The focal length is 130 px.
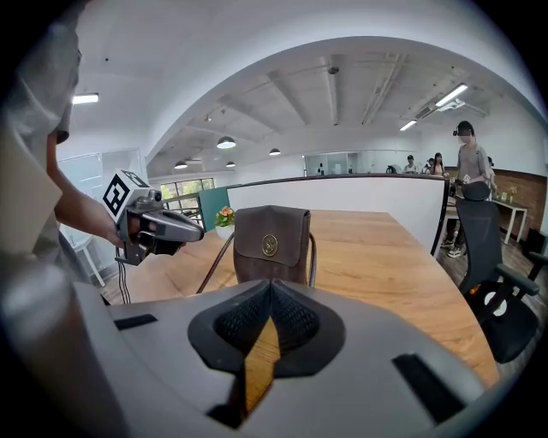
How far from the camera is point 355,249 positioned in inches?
15.87

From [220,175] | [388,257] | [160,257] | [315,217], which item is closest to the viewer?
[388,257]

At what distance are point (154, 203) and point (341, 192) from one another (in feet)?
3.114

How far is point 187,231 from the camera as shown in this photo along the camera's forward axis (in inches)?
7.15

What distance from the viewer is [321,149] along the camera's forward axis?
5353 mm

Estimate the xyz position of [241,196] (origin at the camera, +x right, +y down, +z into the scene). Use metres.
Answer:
(-0.336, -0.198, 1.241)

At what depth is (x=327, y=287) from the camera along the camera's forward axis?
0.274m

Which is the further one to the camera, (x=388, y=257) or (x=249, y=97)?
(x=249, y=97)

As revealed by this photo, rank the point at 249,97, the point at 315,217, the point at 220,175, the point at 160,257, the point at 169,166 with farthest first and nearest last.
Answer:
the point at 220,175
the point at 169,166
the point at 249,97
the point at 315,217
the point at 160,257

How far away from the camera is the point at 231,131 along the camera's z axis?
4.339 meters

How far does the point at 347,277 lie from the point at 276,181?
2.897 feet

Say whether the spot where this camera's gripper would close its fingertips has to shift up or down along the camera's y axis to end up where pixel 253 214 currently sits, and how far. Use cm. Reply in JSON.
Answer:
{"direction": "up", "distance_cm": 5.7}

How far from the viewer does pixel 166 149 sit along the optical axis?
157.69 inches

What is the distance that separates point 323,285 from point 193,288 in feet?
1.102

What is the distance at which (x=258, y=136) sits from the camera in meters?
5.340

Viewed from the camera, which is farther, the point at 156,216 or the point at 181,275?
the point at 181,275

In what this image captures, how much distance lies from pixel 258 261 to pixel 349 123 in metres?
6.888

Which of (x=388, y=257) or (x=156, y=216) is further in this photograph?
(x=388, y=257)

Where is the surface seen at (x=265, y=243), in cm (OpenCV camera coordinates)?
(-2.0, 5.3, 24.8)

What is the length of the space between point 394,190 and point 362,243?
0.576 metres

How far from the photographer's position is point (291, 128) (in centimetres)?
525.5

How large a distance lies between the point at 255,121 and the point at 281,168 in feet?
8.520

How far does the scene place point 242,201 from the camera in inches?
49.30

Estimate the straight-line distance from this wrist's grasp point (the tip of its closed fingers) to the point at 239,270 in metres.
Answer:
0.185

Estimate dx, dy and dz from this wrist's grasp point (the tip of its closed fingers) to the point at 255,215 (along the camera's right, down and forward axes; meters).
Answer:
(-0.032, -0.055, 0.148)

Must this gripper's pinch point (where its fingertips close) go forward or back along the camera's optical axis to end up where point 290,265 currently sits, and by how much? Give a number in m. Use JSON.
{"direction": "forward", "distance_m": 0.115}

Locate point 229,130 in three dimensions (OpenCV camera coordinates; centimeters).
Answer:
(-175.3, -327.7, 423.8)
